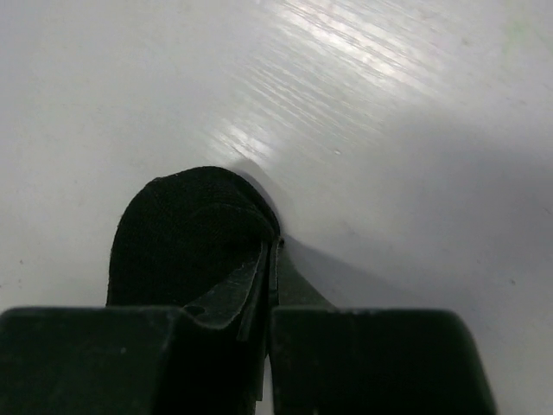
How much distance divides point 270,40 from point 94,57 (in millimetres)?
91

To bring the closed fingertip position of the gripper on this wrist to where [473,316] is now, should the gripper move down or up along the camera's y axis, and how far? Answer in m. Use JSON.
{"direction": "down", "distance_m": 0.023}

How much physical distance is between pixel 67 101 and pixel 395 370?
0.20 meters

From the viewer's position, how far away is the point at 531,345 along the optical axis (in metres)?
0.12

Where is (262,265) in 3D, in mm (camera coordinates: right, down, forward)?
(-7, 19, 111)

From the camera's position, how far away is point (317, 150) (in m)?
0.13

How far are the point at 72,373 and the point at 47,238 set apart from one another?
0.21m

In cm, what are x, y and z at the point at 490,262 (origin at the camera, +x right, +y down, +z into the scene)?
(7.4, 2.0, 12.0)

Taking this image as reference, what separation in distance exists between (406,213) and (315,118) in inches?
1.95

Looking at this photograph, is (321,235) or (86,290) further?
(86,290)

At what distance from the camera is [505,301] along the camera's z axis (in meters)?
0.12

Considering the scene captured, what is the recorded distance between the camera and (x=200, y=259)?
0.507ft

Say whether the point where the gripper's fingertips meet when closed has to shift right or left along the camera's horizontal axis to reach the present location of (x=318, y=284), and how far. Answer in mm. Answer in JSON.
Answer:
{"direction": "right", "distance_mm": 20}

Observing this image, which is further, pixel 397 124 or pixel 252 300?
pixel 397 124

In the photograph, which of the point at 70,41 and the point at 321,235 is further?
the point at 70,41

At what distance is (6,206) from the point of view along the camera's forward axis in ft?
0.69

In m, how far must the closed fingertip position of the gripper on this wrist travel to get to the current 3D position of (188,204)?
0.04

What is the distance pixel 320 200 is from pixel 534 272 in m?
0.08

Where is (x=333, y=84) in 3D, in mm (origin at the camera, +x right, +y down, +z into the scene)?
(19, -45, 126)

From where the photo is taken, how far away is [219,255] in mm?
151

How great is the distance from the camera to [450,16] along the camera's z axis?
108 mm

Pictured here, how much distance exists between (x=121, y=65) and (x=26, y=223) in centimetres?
12.4

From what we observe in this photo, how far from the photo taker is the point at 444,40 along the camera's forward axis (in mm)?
110

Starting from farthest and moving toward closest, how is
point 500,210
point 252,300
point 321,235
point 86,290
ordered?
point 86,290
point 321,235
point 500,210
point 252,300

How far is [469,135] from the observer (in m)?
0.11

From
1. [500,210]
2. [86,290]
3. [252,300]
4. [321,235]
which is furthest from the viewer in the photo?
[86,290]

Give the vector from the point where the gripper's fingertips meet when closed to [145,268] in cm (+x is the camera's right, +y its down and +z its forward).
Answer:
(-6.2, 1.2, 1.6)
